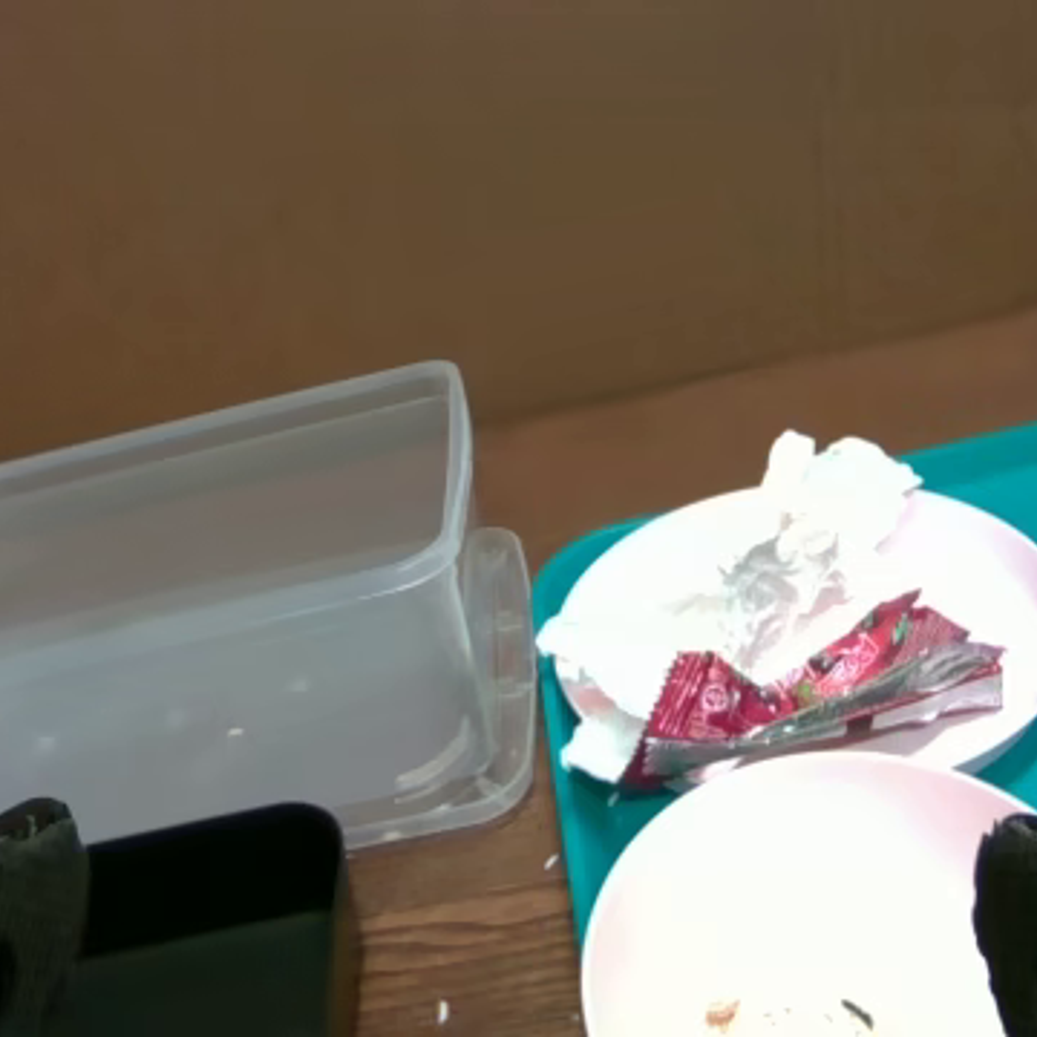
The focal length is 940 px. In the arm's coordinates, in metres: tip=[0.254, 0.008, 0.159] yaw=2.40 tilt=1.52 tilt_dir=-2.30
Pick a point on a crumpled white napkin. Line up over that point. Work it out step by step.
Crumpled white napkin: pixel (807, 534)
Going straight down, the gripper lands: below the image
Gap right in the image ~ 0.081 m
Gap up in the image ~ 0.239 m
Image right, in the arm's axes = (cos(yaw), sin(yaw)) = (cos(2.40), sin(2.40)) = (-0.737, 0.675)
Image up, in the arm's axes = (-sin(yaw), cos(yaw)) = (-0.675, -0.737)
Move = gap right * image right + gap up * image up = 0.081 * (-0.737, 0.675) + 0.239 * (-0.675, -0.737) = (-0.221, -0.121) m
Goal = tip + move = (0.254, 0.008) + (-0.221, -0.121) = (0.033, -0.113) m
Distance to move = sqrt((-0.221)**2 + (-0.121)**2) = 0.252 m
Lined up before the move (within 0.02 m)? 0.252 >= 0.02, so no
